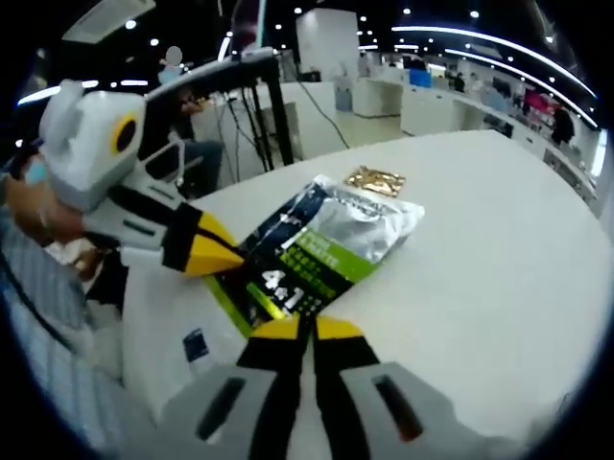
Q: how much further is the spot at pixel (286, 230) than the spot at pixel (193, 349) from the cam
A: 66 millimeters
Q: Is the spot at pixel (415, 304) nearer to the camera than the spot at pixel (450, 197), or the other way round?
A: the spot at pixel (415, 304)
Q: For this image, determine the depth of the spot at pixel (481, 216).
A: 184 millimeters
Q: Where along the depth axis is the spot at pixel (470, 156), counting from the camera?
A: 290 millimeters
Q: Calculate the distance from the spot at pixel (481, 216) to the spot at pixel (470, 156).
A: 201 millimeters
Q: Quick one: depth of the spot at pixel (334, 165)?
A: 265 millimeters
